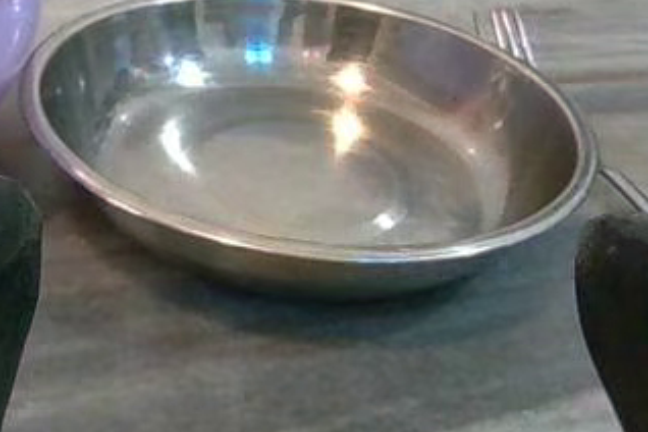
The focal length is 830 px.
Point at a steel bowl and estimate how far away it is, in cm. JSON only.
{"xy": [308, 131], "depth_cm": 26.7}
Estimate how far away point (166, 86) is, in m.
0.261
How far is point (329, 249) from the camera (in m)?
0.176
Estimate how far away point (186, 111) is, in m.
0.260
